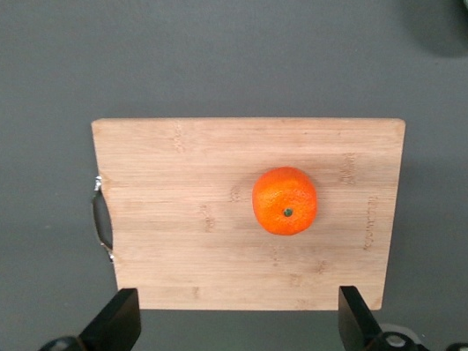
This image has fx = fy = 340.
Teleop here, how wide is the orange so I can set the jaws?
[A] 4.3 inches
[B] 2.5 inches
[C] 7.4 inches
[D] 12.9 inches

[B] 2.5 inches

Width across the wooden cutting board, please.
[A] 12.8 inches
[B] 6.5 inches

[A] 12.8 inches

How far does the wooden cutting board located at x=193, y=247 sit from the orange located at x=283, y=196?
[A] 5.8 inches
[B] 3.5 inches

[A] 5.8 inches

